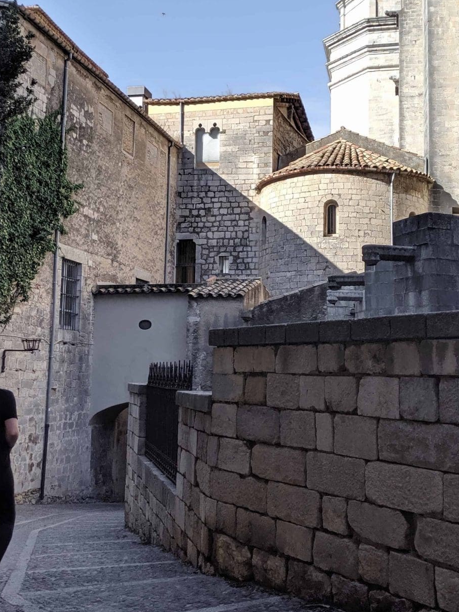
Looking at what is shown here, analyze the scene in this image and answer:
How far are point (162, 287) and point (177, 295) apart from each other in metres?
0.40

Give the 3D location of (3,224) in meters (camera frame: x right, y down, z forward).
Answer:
(-4.49, -1.62, 16.23)

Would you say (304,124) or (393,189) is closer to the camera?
(393,189)

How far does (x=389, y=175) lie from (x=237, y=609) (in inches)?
756

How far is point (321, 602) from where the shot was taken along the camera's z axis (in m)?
4.83

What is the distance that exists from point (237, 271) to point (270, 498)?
2167 cm

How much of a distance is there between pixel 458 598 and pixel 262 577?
1790mm

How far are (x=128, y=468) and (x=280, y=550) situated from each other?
590 centimetres

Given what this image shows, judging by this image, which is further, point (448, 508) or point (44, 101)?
point (44, 101)

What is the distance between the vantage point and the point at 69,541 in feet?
29.0

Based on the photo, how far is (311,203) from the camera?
22.7 metres

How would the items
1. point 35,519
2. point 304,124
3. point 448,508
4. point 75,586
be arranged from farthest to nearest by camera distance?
point 304,124 > point 35,519 > point 75,586 > point 448,508

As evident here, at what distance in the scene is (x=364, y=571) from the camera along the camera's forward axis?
14.8 ft

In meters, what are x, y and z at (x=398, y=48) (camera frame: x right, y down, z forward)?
(7.31, -11.13, 34.82)

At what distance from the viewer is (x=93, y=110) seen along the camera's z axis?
20.6 metres

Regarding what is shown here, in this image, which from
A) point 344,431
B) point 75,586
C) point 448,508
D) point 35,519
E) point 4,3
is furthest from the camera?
point 4,3

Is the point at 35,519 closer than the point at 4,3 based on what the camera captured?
Yes

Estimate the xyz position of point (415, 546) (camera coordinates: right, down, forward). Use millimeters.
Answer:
(930, 1196, 4179)

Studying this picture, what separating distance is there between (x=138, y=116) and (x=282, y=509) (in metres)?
20.0

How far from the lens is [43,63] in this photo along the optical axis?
58.8ft

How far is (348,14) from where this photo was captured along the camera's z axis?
3924cm

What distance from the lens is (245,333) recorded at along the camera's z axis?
5706 mm

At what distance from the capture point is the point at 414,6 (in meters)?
29.3
